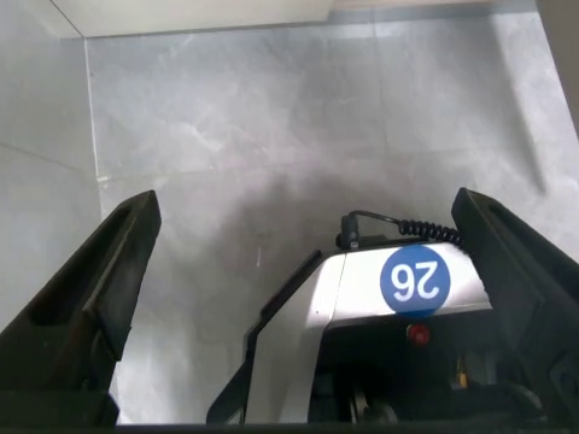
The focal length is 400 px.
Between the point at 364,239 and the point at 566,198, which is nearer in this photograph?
the point at 364,239

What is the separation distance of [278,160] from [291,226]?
128 mm

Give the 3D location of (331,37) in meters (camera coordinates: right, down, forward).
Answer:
(0.080, -0.351, 0.774)

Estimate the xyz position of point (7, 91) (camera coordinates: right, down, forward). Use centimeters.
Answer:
(-33.9, -15.2, 46.1)

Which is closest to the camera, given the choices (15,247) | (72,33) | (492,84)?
(15,247)

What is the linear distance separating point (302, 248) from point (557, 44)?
57.3 centimetres

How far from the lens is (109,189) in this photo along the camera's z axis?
72.3 cm

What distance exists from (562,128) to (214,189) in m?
0.726

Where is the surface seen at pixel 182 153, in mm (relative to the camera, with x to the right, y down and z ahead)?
(-203, -119, 738)

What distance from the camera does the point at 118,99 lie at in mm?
722

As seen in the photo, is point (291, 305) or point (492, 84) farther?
point (492, 84)

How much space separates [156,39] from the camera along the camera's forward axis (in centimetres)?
73.0

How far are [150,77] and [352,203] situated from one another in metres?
0.451

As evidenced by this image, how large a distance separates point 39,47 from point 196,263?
1.383 feet

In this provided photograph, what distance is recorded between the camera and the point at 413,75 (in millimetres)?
795

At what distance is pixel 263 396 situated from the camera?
1.703 ft

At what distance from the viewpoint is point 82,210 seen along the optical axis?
0.647 meters

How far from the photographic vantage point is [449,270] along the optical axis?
0.527 meters

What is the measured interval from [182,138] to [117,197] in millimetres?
162

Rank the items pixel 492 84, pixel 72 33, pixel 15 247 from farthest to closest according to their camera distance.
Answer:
pixel 492 84
pixel 72 33
pixel 15 247

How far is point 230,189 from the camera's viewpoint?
2.455ft

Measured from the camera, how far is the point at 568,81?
2.259 ft

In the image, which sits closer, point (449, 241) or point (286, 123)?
point (449, 241)
